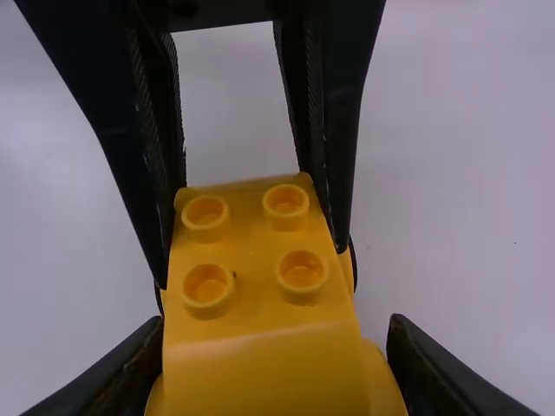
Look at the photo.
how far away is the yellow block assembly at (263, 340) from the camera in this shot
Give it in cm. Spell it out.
six centimetres
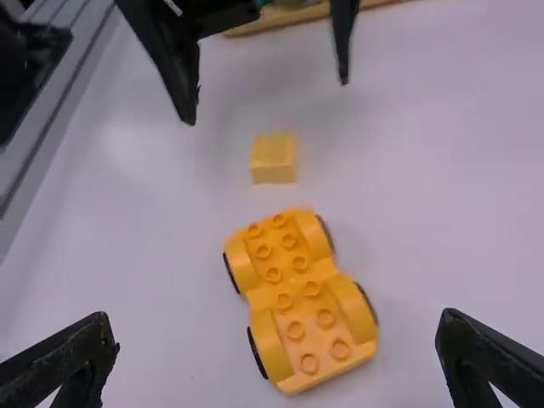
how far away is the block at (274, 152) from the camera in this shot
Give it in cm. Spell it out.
twenty-five centimetres
